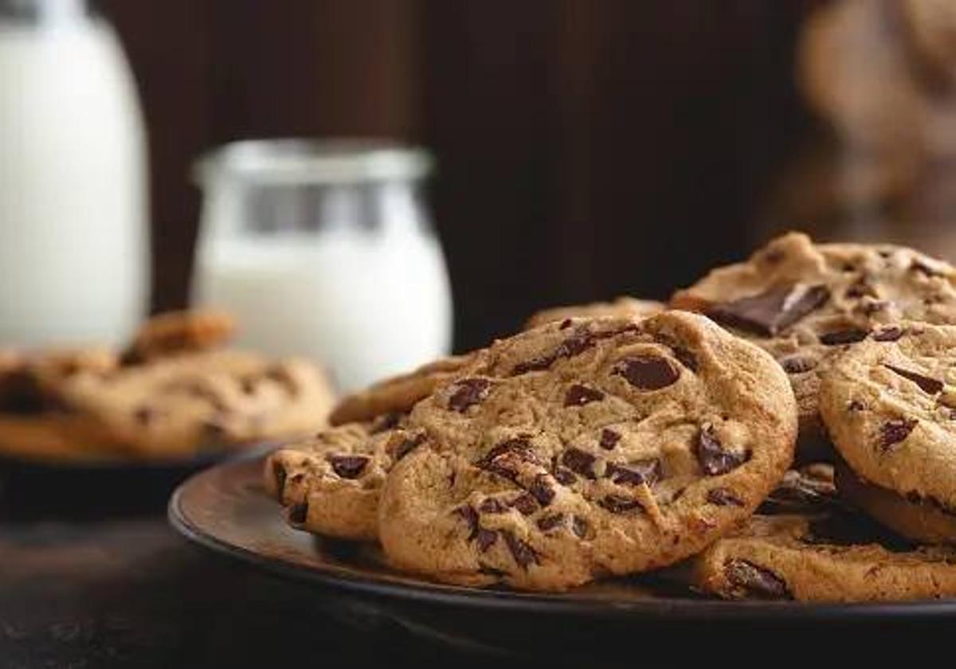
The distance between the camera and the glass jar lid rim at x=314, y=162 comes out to 87.4 cm.
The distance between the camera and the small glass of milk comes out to 87.9 cm.
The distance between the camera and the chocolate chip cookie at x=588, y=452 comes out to 55.7 cm.
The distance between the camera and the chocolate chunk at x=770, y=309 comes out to 59.6 cm.
